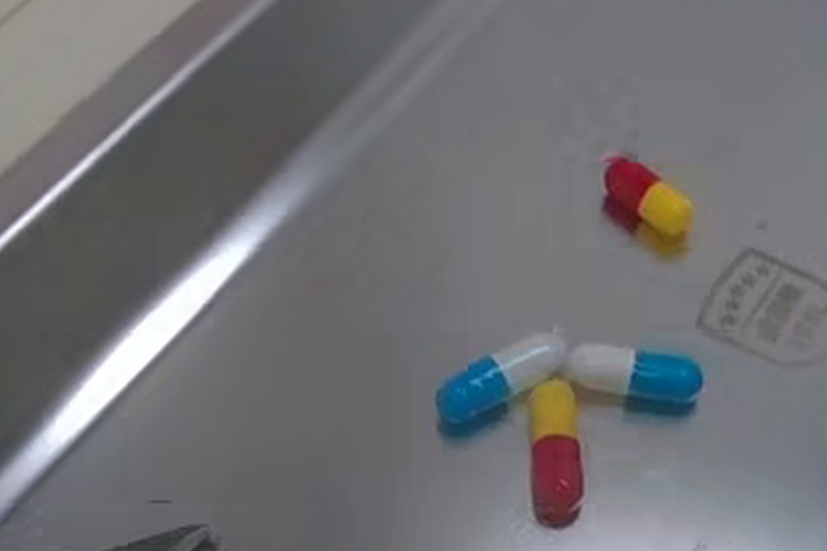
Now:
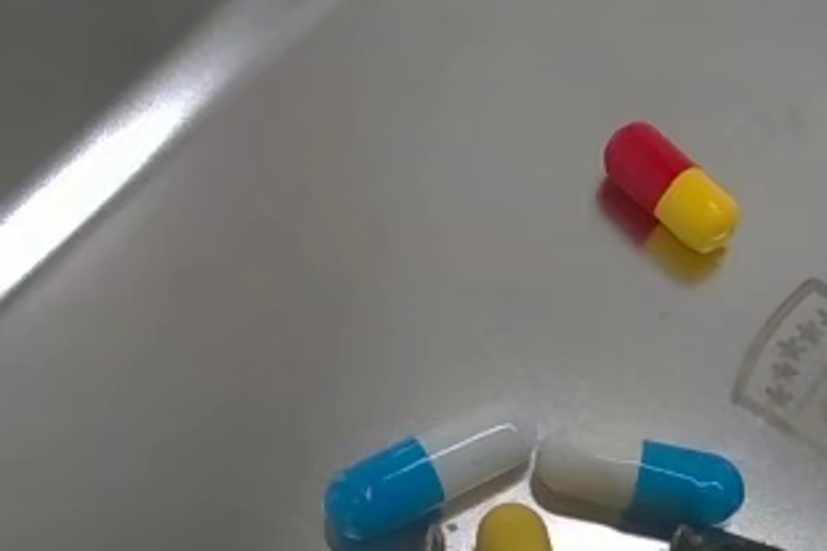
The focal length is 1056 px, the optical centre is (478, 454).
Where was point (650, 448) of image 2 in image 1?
[640, 355]
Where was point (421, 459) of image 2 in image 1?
[494, 369]
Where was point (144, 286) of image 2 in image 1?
[305, 281]
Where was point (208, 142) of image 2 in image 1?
[339, 189]
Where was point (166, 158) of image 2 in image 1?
[312, 201]
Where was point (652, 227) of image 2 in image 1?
[638, 222]
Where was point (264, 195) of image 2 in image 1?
[378, 220]
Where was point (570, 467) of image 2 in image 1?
[588, 368]
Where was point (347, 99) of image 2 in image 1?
[428, 156]
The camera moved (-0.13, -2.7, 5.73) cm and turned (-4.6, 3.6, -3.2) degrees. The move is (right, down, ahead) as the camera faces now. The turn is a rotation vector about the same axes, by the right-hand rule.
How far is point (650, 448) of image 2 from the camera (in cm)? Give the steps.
Match in image 1: (640, 355)
Lens distortion: small
With the camera's turn undone = (640, 355) rotated by (4.6, -3.6, 3.2) degrees = (582, 277)
Shift in y = 277 - 448 = -171 px
Pixels from centre = 277 - 454 = -177 px
Depth = (focal length * move down - pixels from centre * move ahead) / shift = (1056 * (-2.7) - (-177) * 5.73) / (-171) = (-2851.2 - (-1014.21)) / (-171) = -1836.99 / (-171) = 10.7 cm
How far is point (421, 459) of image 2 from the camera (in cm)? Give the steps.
Match in image 1: (494, 369)
Lens distortion: small
With the camera's turn undone = (494, 369) rotated by (4.6, -3.6, 3.2) degrees = (435, 282)
Shift in y = 282 - 459 = -177 px
Pixels from centre = 282 - 454 = -172 px
Depth = (focal length * move down - pixels from centre * move ahead) / shift = (1056 * (-2.7) - (-172) * 5.73) / (-177) = (-2851.2 - (-985.56)) / (-177) = -1865.64 / (-177) = 10.5 cm
